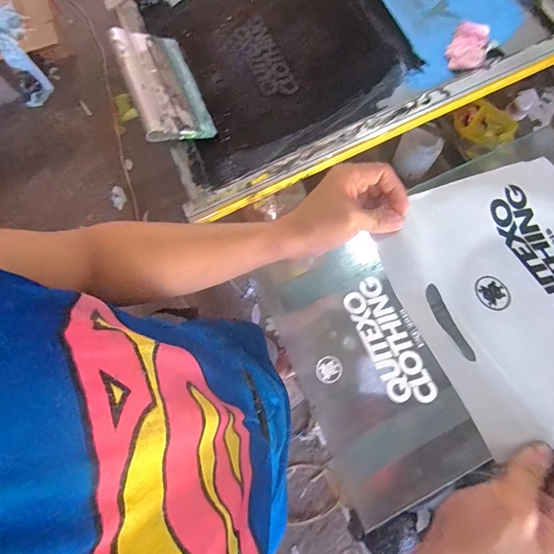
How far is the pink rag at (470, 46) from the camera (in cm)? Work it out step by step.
Edge pixels: (467, 21), (467, 71)
True size ≈ 8.7 cm
Size in pixels = 71 − 21 = 50 px
Focal length ≈ 360 px
Depth = focal length × true size / size in pixels = 360 × 8.7 / 50 = 62.6 cm
